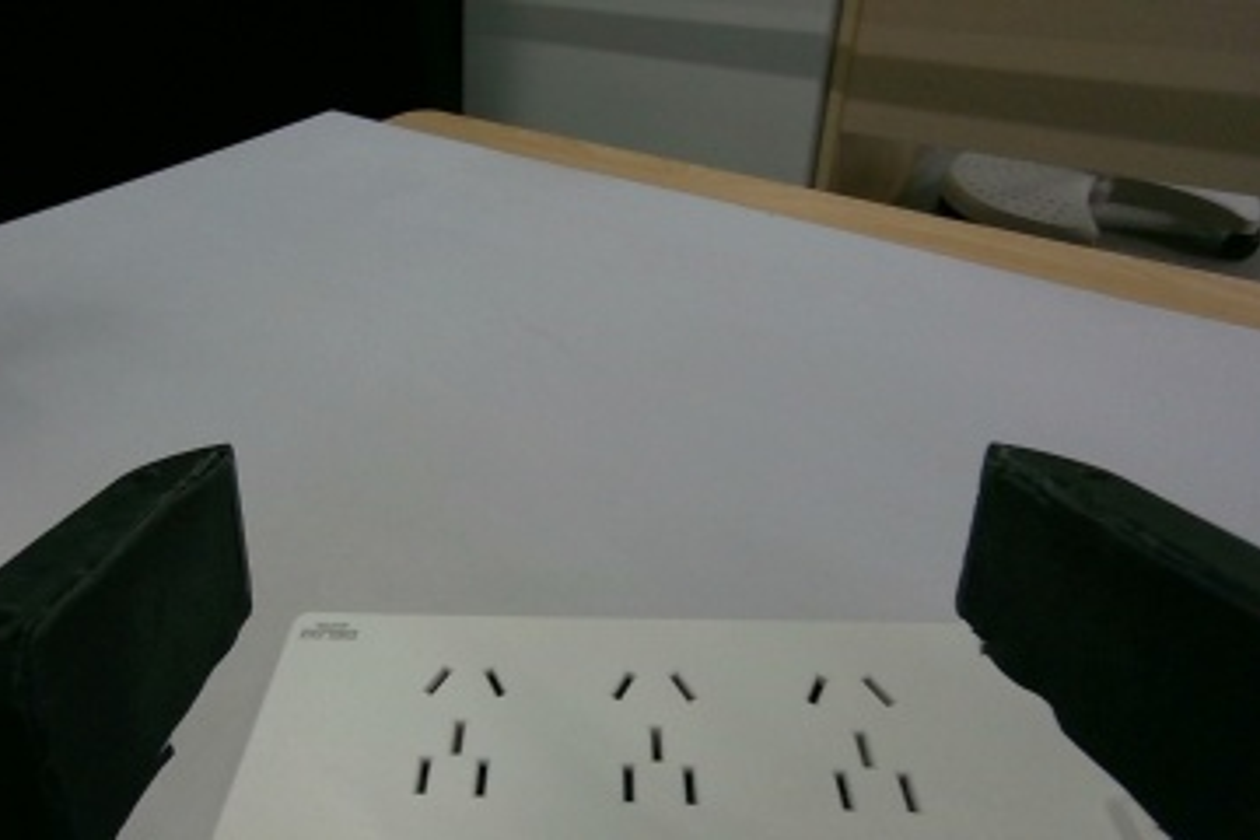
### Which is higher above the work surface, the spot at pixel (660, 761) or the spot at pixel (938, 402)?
spot at pixel (660, 761)

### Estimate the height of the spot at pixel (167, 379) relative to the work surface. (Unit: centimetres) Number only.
0.0

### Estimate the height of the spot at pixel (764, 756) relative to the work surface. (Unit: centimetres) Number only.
2.4

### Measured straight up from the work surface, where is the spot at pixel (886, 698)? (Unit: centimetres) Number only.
2.3

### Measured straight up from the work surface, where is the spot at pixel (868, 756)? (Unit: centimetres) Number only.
2.3

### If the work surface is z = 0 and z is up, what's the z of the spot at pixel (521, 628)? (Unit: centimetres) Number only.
2.3

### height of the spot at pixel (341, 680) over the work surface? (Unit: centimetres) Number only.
2.3

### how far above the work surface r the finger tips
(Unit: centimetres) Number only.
10.8

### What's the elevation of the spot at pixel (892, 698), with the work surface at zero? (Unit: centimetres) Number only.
2.3

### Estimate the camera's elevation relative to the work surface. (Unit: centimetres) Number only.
18.2

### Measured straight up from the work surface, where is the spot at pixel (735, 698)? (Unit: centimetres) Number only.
2.4

